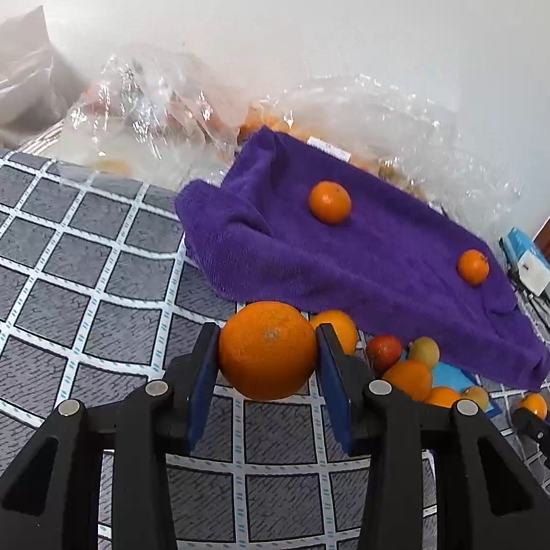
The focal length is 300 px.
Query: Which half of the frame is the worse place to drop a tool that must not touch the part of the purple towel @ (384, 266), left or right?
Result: Right
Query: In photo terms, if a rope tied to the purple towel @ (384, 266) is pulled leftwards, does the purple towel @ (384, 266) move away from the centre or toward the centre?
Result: Toward the centre
